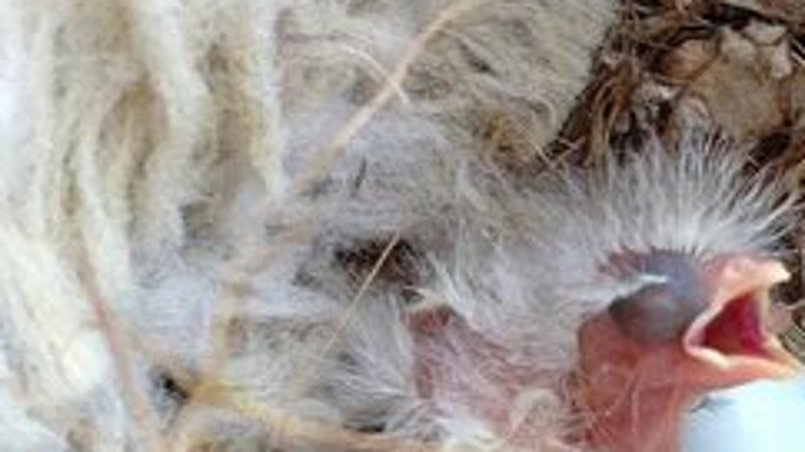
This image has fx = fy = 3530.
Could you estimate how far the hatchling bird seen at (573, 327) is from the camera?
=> 18.7 centimetres
